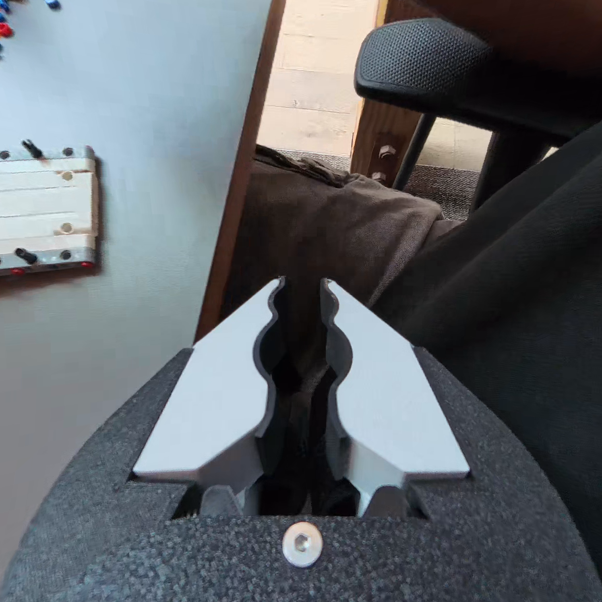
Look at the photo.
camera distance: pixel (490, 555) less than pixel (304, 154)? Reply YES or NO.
YES
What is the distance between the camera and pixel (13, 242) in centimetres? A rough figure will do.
17
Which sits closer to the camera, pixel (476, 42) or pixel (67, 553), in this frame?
pixel (67, 553)
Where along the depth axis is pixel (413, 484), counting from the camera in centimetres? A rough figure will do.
6
